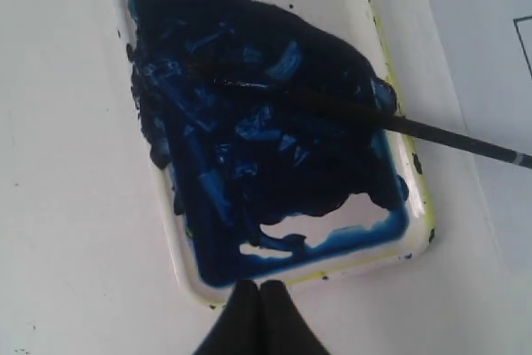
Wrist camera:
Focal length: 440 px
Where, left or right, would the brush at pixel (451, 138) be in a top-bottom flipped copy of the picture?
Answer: right
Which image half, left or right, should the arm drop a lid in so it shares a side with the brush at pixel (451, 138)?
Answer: right
